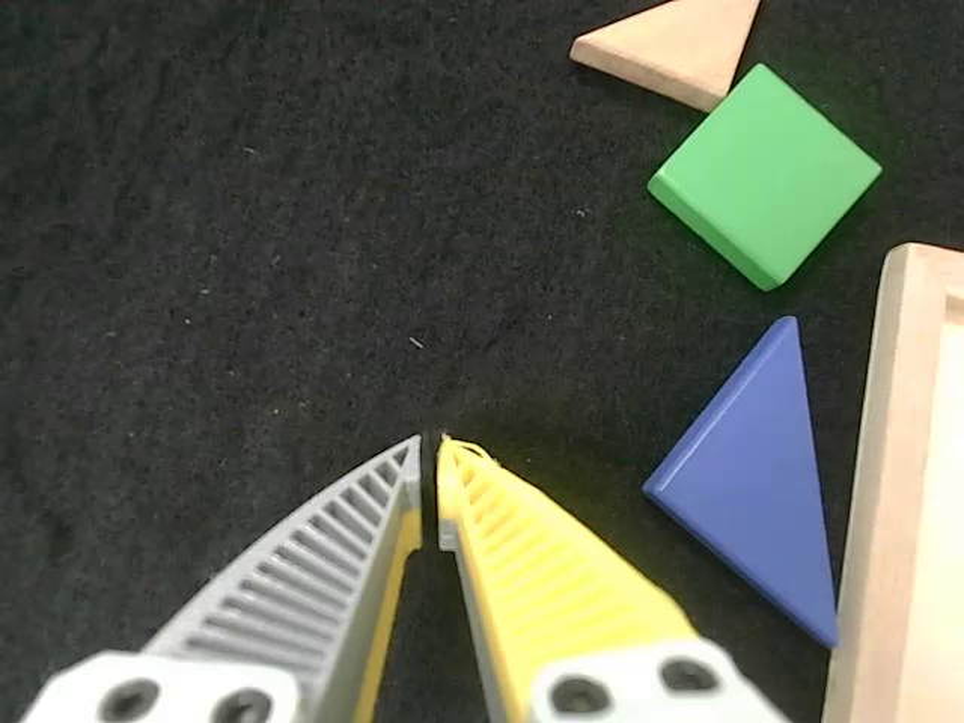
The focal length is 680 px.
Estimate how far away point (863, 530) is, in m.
0.135
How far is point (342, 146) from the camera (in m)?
0.146
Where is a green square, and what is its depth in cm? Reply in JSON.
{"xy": [767, 172], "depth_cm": 14.1}
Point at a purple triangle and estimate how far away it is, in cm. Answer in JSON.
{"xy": [761, 482], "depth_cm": 13.3}
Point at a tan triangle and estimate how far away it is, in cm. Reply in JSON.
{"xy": [671, 45], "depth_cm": 14.5}
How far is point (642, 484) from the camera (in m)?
0.139
